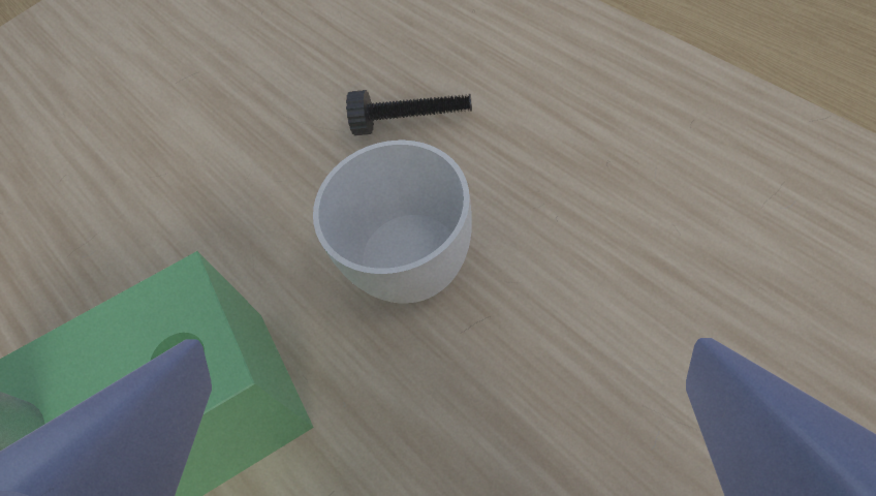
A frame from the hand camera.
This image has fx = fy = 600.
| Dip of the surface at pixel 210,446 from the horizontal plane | 90° |
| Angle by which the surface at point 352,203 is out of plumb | 8° |
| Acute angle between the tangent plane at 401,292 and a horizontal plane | 83° |
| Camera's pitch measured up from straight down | 30° |
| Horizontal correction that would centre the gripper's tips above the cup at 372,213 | 10.5 centimeters |
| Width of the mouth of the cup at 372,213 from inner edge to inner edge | 6.2 centimeters |
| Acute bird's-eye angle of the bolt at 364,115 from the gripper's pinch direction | 0° |
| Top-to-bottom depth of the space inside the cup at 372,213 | 4.6 centimeters |
